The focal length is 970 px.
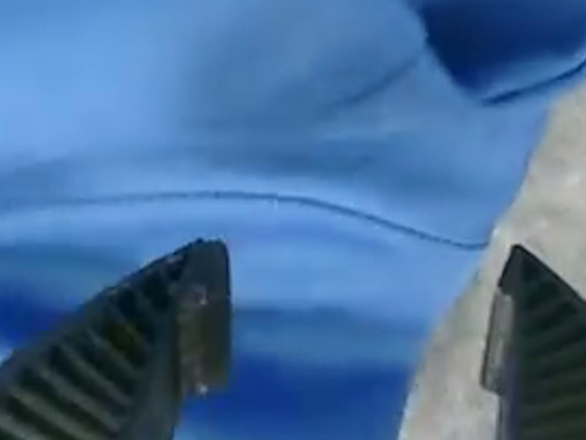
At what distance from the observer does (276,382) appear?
17.3cm

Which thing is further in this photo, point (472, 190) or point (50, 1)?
point (472, 190)

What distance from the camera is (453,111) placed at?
14.3 cm

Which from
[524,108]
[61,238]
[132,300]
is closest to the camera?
[132,300]

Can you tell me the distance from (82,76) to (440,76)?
0.050 metres

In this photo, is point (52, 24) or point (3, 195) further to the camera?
point (3, 195)

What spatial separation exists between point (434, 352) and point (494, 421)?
0.023 meters

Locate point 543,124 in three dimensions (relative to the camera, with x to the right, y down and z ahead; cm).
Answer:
(4.1, -1.6, 15.8)

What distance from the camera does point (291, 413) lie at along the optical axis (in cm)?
17.0

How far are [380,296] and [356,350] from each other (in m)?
0.013

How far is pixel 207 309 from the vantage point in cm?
12.5

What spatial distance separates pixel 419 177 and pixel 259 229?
0.093 ft

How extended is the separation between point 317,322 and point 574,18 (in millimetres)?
71

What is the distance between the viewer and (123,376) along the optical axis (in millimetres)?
107

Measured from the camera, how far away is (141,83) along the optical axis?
132mm

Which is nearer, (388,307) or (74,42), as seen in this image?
(74,42)

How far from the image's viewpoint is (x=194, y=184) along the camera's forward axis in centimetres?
15.8

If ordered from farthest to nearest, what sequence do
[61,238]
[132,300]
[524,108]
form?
[61,238] > [524,108] > [132,300]

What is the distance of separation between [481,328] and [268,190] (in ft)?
0.184

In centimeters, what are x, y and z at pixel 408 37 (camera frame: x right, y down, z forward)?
(1.6, -2.5, 13.2)

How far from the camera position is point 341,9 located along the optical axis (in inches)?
5.03

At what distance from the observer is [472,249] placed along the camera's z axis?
161 mm

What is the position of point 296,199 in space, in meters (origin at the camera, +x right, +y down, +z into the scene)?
(0.001, -0.003, 0.158)
